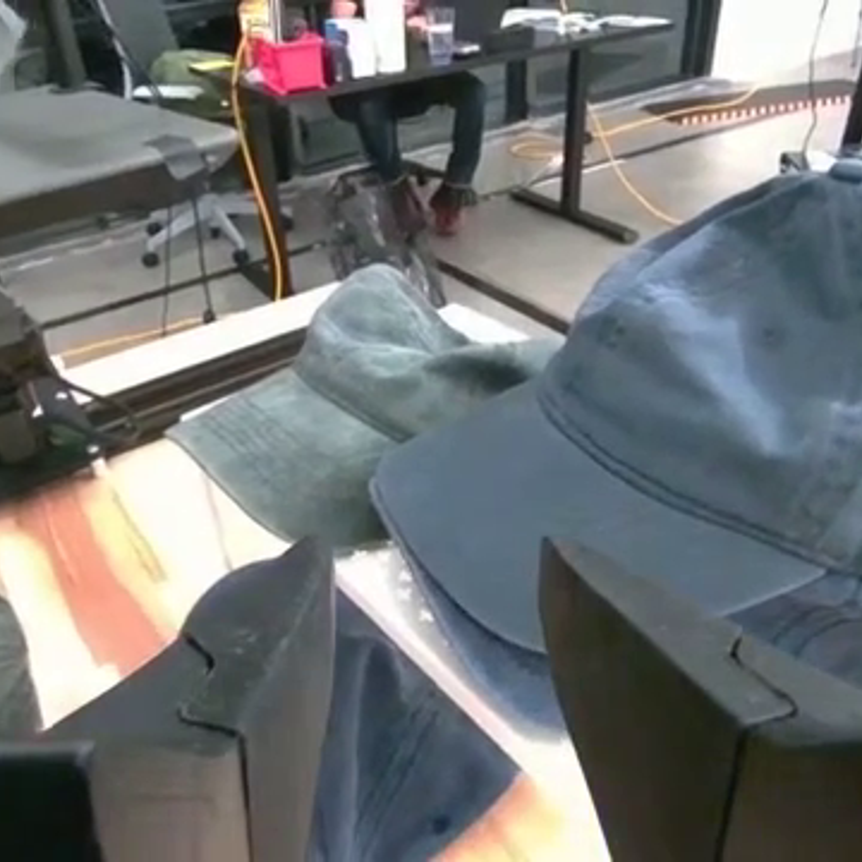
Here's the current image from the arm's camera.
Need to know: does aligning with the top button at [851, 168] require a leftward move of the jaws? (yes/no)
no
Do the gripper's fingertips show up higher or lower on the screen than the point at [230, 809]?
higher
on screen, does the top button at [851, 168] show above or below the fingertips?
above
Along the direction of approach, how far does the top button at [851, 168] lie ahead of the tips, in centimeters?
19.9 cm
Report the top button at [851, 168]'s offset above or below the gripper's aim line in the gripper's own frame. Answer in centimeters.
up by 4.7 cm
